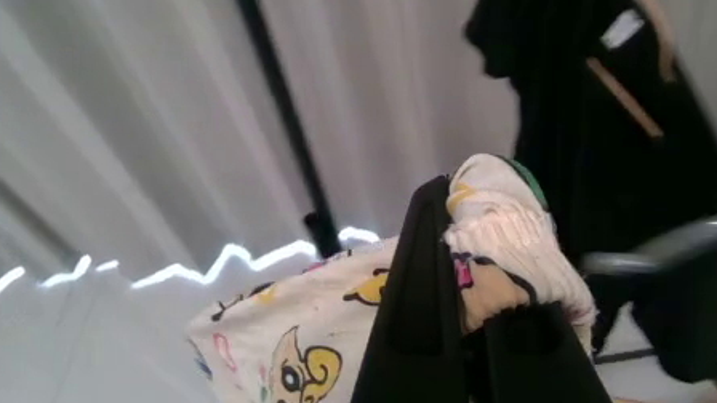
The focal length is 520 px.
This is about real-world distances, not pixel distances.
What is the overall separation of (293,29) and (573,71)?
27.72 inches

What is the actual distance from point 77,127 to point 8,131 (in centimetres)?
16.7

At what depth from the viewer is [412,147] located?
4.329 feet

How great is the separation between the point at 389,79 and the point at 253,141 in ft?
1.22

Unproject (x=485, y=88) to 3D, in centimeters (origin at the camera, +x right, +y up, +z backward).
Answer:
(29.4, 25.9, -117.8)

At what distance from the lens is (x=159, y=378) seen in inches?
55.06

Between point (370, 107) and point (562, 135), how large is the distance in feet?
2.35

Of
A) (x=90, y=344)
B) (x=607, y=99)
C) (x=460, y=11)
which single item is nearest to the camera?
(x=607, y=99)

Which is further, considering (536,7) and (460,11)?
(460,11)

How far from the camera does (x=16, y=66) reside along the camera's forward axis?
1.12 metres

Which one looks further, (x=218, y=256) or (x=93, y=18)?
(x=218, y=256)

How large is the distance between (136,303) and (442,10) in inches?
46.66

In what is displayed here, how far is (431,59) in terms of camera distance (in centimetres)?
111.6

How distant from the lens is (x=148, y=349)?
146.3cm

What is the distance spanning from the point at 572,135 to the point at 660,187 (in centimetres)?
10.5

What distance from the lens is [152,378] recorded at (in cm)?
140.2

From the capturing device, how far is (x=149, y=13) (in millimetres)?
1058

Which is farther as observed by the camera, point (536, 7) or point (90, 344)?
point (90, 344)

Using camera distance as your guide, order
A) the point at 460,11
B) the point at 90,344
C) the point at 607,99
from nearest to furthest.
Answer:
the point at 607,99 < the point at 460,11 < the point at 90,344

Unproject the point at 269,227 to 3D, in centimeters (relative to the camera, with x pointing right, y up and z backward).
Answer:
(-25.1, -7.7, -153.1)

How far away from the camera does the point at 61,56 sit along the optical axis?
1.11 m

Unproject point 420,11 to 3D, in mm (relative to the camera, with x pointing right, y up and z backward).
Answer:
(125, 379, -1037)

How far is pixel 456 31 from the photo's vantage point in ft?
3.48
